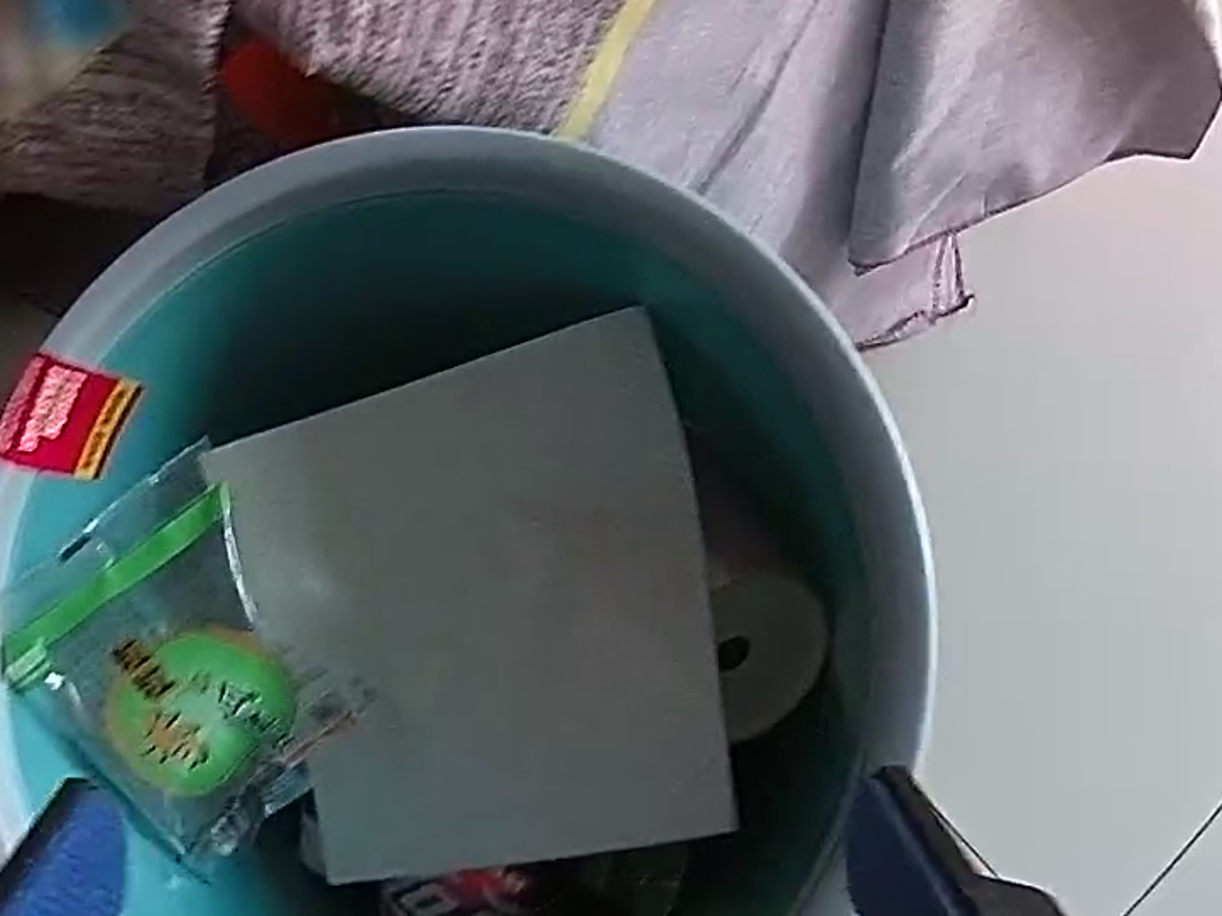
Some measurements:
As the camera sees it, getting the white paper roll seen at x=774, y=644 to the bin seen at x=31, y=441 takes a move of 194mm to the left, 53mm up and 8mm back.
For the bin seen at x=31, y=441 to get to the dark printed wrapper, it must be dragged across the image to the right.
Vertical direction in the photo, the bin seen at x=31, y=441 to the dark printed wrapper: down.
